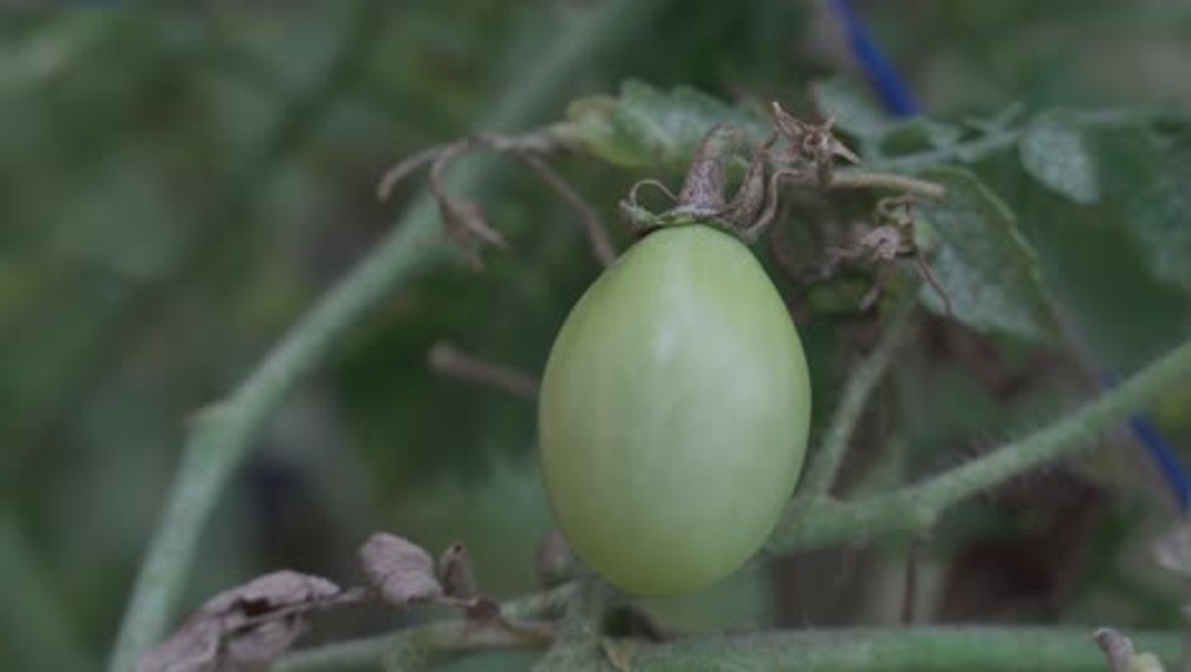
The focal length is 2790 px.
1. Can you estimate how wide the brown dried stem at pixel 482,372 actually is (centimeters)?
Approx. 0.4 cm
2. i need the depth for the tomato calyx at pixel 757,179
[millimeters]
Approx. 360 mm
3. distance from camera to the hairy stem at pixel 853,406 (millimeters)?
Approx. 383 mm
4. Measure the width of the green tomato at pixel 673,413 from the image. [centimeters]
Approx. 3.2 cm
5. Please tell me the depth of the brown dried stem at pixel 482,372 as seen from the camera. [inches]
Approx. 17.9 in
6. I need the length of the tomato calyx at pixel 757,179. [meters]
Approx. 0.029 m
